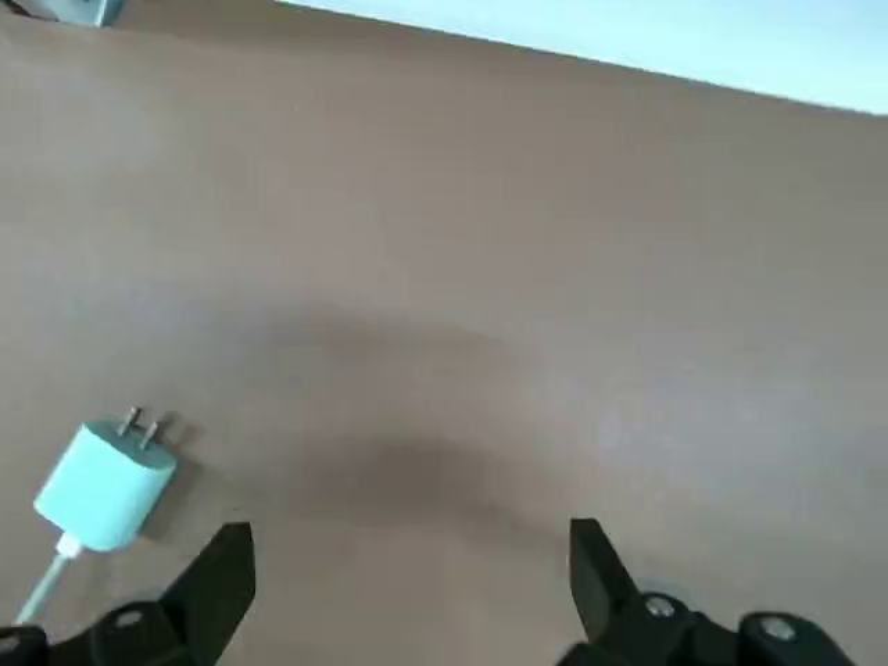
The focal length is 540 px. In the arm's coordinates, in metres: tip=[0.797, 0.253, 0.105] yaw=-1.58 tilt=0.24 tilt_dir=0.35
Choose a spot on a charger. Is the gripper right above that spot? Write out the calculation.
Charger: at (104, 483)
Spot straight below the gripper: (445, 474)
Error right in the image ≈ -0.151 m
Error up in the image ≈ -0.002 m
Image right, in the arm's axes = (cos(yaw), sin(yaw)) = (cos(-1.58), sin(-1.58)) = (-0.009, -1.000)
Image up, in the arm's axes = (-sin(yaw), cos(yaw)) = (1.000, -0.009)
Move = error right × image right + error up × image up = -0.151 × (-0.009, -1.000) + (-0.002) × (1.000, -0.009) = (-0.001, 0.151) m
Goal = tip + move = (0.797, 0.253) + (-0.001, 0.151) = (0.796, 0.404) m
Length of the move = √((-0.001)² + 0.151²) = 0.151 m
Lined up (within 0.02 m)? 0.151 ≥ 0.02, so no
